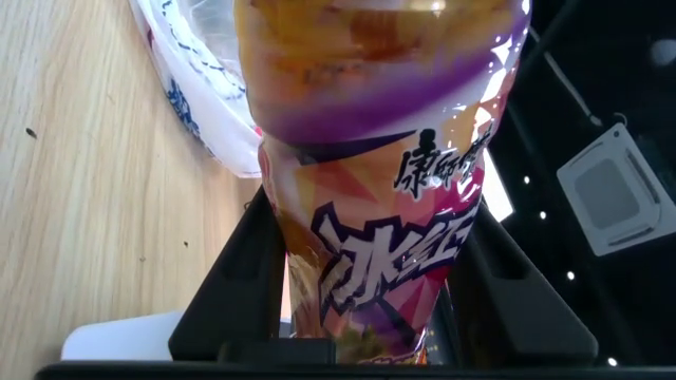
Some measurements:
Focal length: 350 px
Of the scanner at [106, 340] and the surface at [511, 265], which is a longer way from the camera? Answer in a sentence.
The scanner at [106, 340] sits farther back.
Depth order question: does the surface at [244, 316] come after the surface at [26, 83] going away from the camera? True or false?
False.
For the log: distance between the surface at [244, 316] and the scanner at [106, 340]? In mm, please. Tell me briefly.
About 78 millimeters apart.
